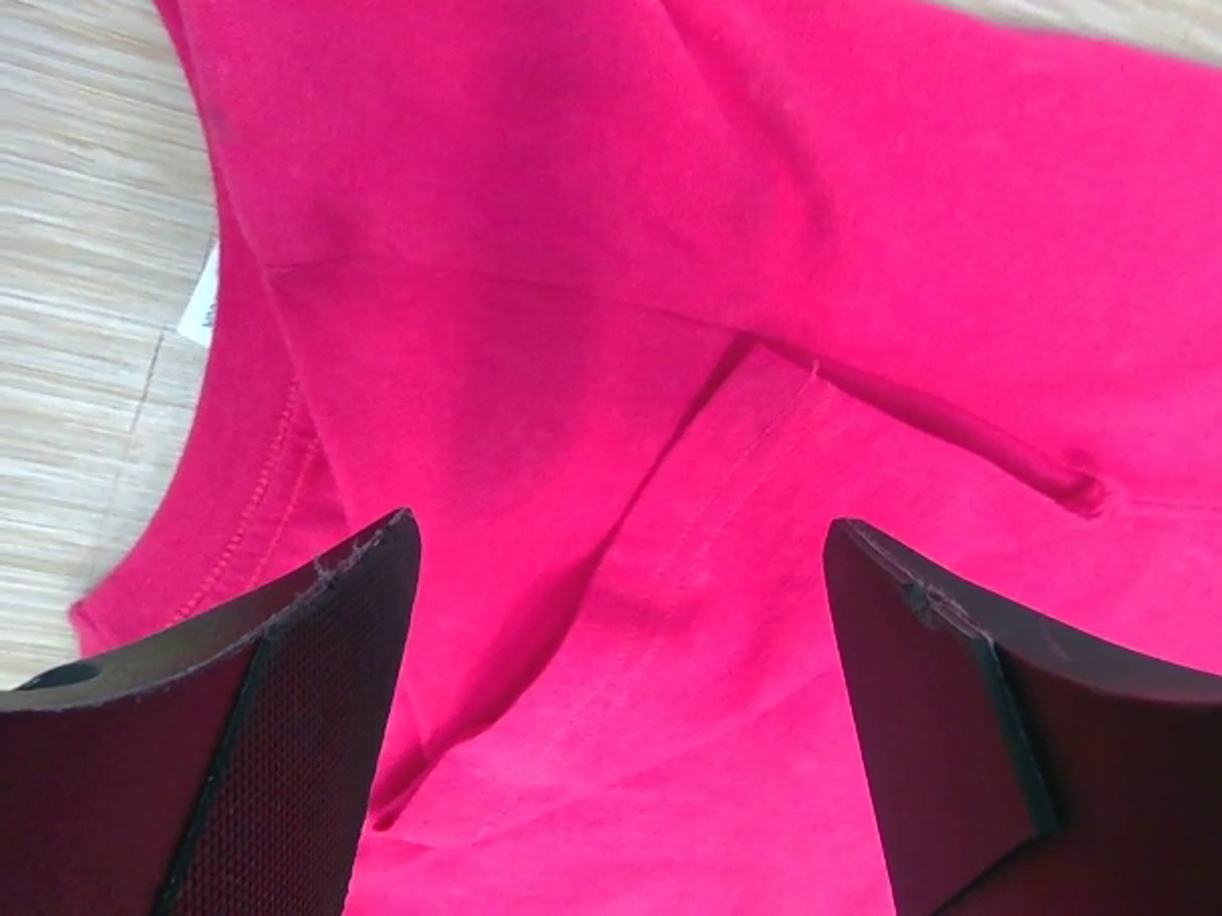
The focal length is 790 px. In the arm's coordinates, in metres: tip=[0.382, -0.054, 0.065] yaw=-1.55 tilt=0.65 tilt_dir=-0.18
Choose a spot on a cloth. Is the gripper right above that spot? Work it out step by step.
Cloth: pixel (647, 262)
Where the gripper would land: (601, 467)
Error right in the picture ≈ 0.010 m
Error up in the picture ≈ 0.049 m
Picture right, in the arm's axes = (cos(yaw), sin(yaw)) = (cos(-1.55), sin(-1.55)) = (0.021, -1.000)
Picture up, in the arm's axes = (-sin(yaw), cos(yaw)) = (1.000, 0.021)
Move = error right × picture right + error up × picture up = 0.010 × (0.021, -1.000) + 0.049 × (1.000, 0.021) = (0.049, -0.009) m
Goal = tip + move = (0.382, -0.054) + (0.049, -0.009) = (0.431, -0.063) m
Distance to move = √(0.049² + (-0.009)²) = 0.050 m
Lined up (within 0.02 m)? 0.050 ≥ 0.02, so no
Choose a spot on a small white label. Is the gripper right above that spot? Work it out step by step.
Small white label: pixel (194, 327)
Where the gripper would land: (601, 467)
Error right in the picture ≈ -0.090 m
Error up in the picture ≈ 0.035 m
Picture right, in the arm's axes = (cos(yaw), sin(yaw)) = (cos(-1.55), sin(-1.55)) = (0.021, -1.000)
Picture up, in the arm's axes = (-sin(yaw), cos(yaw)) = (1.000, 0.021)
Move = error right × picture right + error up × picture up = -0.090 × (0.021, -1.000) + 0.035 × (1.000, 0.021) = (0.033, 0.091) m
Goal = tip + move = (0.382, -0.054) + (0.033, 0.091) = (0.415, 0.037) m
Distance to move = √(0.033² + 0.091²) = 0.097 m
Lined up (within 0.02 m)? 0.097 ≥ 0.02, so no
